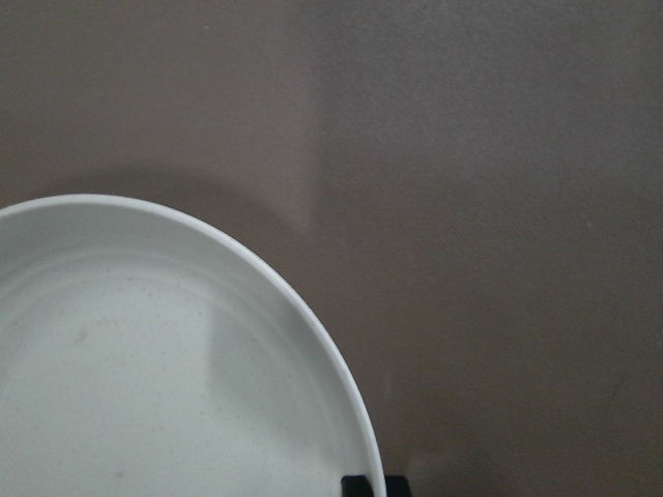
Operator: I need to know: is the spot at (55,88) over 10 cm from the camera? (yes/no)
Robot: Yes
Operator: distance camera the spot at (213,51)
In centimetres, please.
Robot: 18.4 cm
Operator: How far is the spot at (200,71) from where the picture was taken? In centimetres, please.
Robot: 18.5 cm
Operator: How far is the spot at (444,47) located from the spot at (200,71)? In centimetres, please.
Robot: 9.2 cm
Operator: Along the viewing direction, how far away is the spot at (279,434)? In centimetres, please.
Robot: 17.3 cm
Operator: At what distance from the camera does the spot at (3,351) appear? In centimetres, please.
Robot: 17.5 cm
